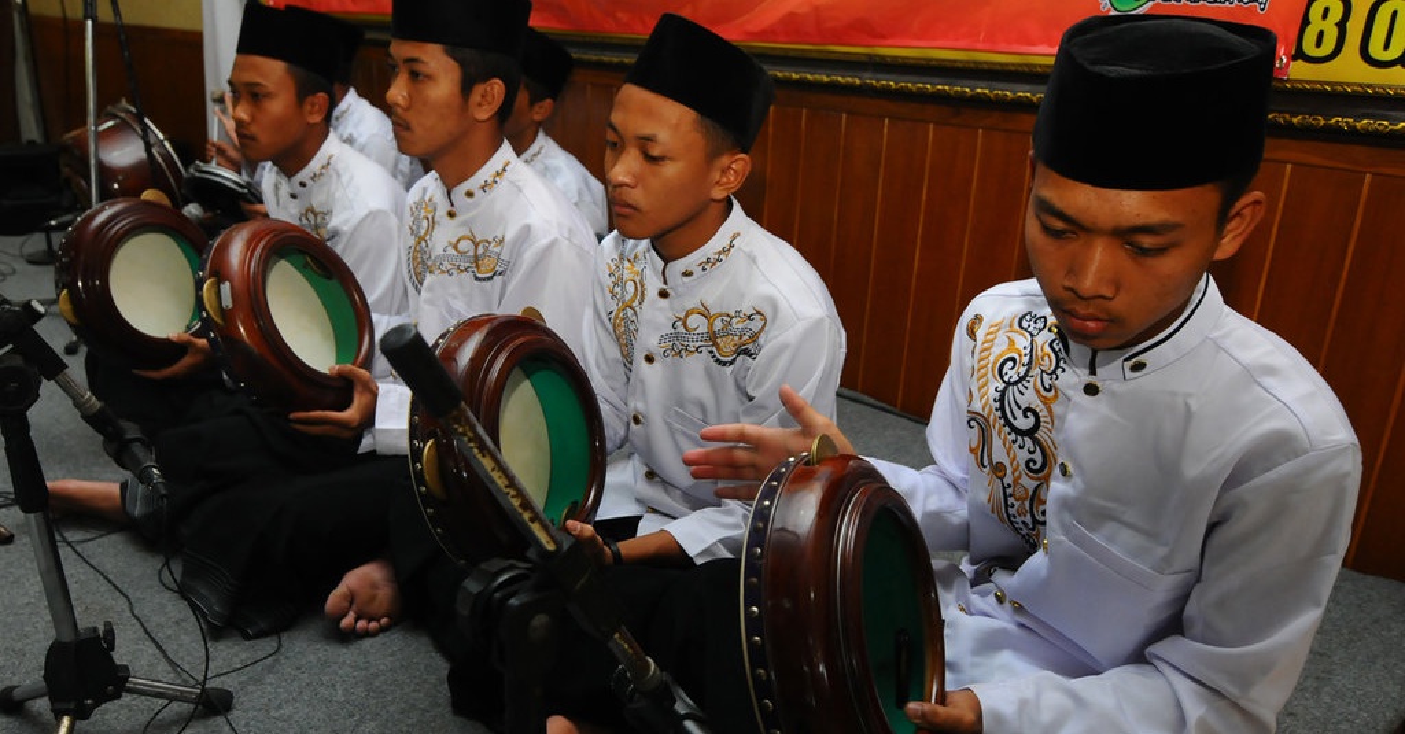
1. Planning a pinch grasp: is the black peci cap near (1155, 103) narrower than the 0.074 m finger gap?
No
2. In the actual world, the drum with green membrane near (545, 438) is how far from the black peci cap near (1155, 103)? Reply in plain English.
The distance is about 0.90 m.
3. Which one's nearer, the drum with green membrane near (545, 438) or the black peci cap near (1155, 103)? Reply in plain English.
That's the black peci cap.
